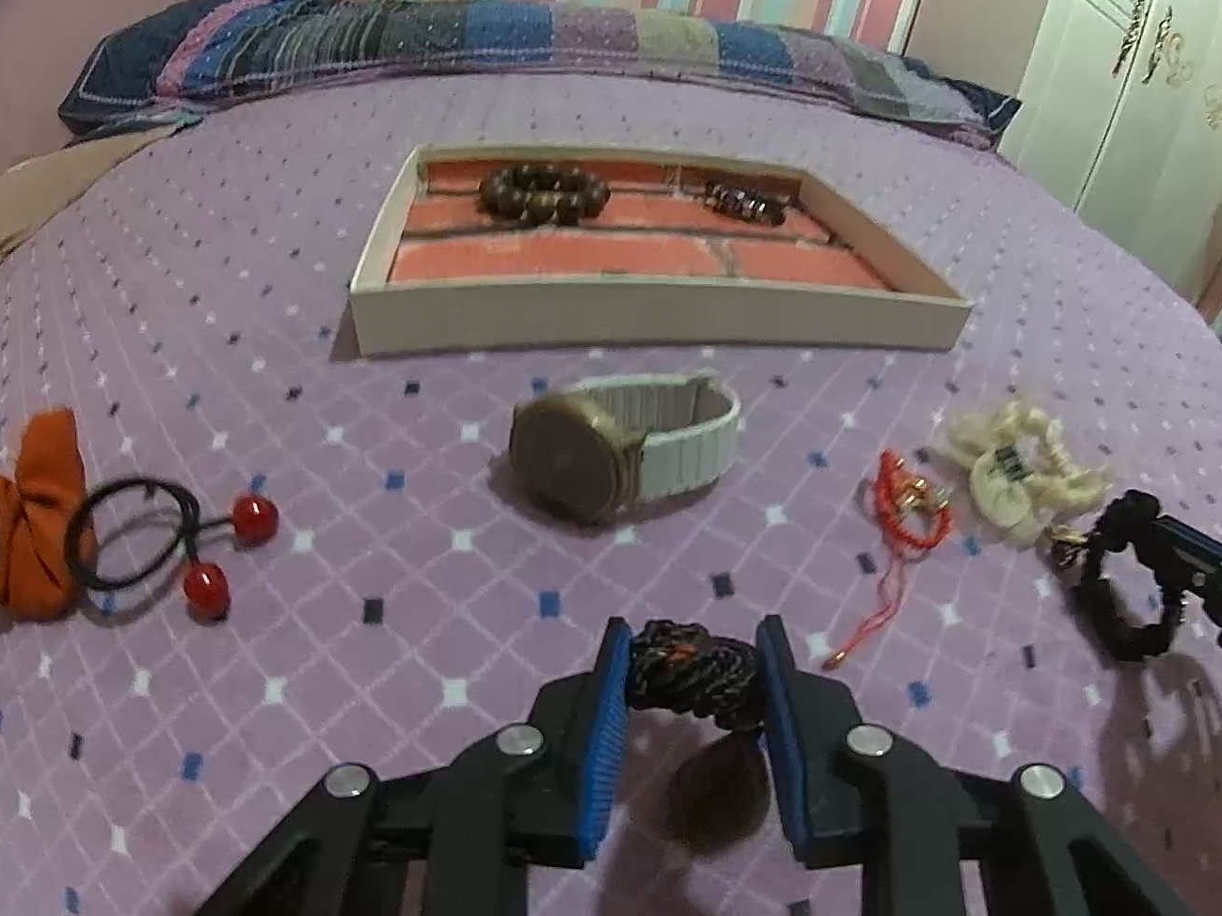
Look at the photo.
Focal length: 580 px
Question: The watch near x=603, y=446 is how far from the camera? Tell me briefly.
Answer: The camera depth at the watch near x=603, y=446 is 16.8 centimeters.

Question: How far does the watch near x=603, y=446 extend at its longest? Use a full sentence.
Answer: Judging from the image, the watch near x=603, y=446 is about 8.1 centimeters long.

